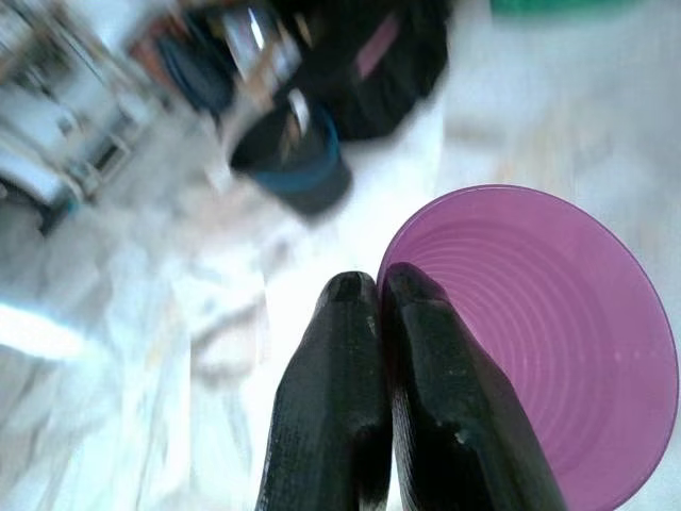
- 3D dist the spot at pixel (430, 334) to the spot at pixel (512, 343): 8 cm
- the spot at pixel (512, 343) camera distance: 14 cm
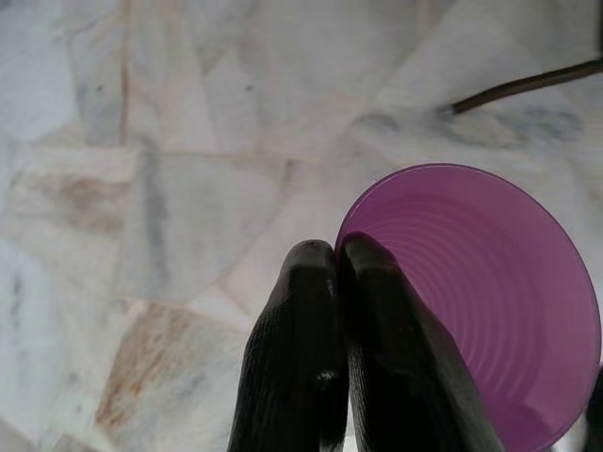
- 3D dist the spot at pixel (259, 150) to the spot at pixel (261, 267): 25 cm
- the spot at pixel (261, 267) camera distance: 76 cm
